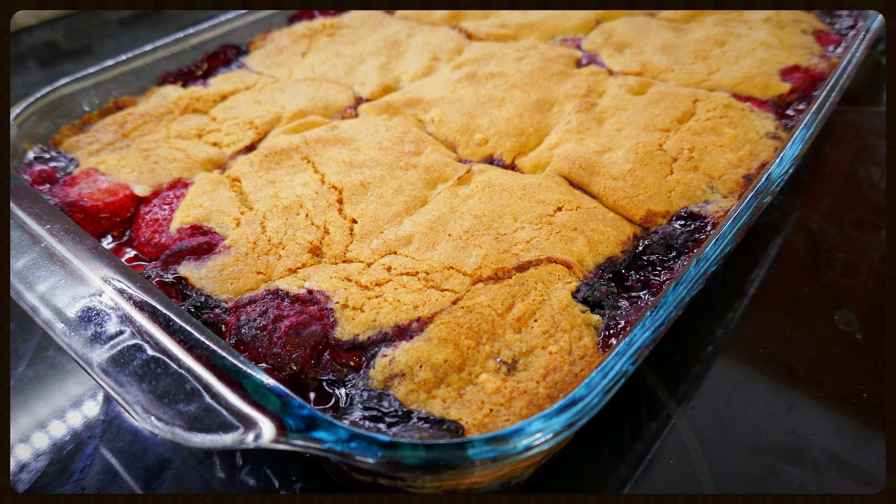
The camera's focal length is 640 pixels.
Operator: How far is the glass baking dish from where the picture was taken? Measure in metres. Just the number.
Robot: 0.157
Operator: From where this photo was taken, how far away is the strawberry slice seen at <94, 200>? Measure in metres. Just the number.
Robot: 0.225
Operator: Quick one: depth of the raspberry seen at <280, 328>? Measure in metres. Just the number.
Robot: 0.180
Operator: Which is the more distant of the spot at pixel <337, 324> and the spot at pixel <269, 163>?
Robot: spot at pixel <269, 163>
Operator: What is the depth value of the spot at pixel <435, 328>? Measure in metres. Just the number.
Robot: 0.176
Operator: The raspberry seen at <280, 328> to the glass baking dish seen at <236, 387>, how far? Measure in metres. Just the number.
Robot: 0.026
